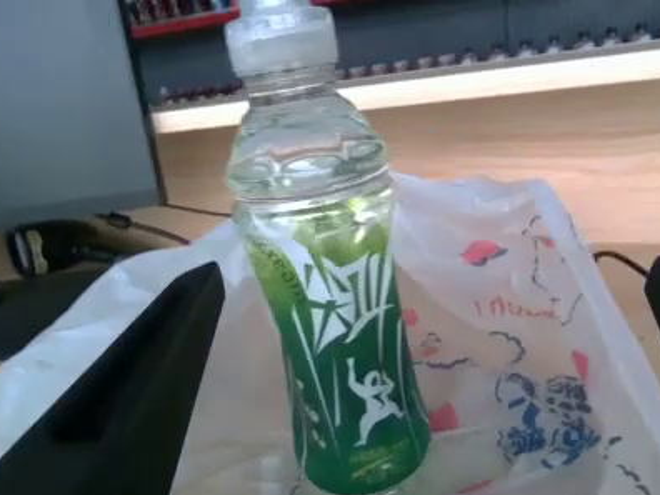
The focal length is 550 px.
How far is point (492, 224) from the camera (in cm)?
35.7
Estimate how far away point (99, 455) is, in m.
0.072
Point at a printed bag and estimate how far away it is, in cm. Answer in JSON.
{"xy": [552, 415], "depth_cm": 31.4}
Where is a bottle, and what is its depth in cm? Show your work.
Pixel: (344, 349)
Edges: (255, 273), (392, 252)
Apparent size = √((392 - 255)² + (273 - 252)²) = 139 px
Physical size ≈ 5.8 cm
Depth = focal length × physical size / apparent size = 550 × 5.8 / 139 = 22.9 cm
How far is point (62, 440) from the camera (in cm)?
7.5
